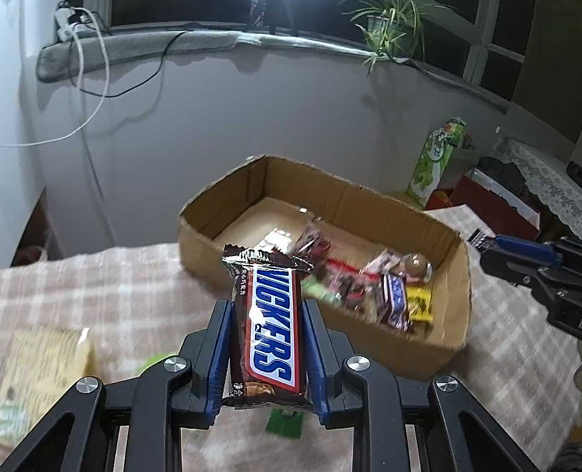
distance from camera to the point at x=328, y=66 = 0.608 metres
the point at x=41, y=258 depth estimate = 0.482 metres
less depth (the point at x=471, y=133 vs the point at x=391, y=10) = the point at x=391, y=10
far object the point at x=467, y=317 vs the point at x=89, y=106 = the point at x=89, y=106
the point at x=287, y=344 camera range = 0.096 metres
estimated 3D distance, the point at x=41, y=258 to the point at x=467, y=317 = 0.748 metres
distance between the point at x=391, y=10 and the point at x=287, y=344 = 0.771 metres
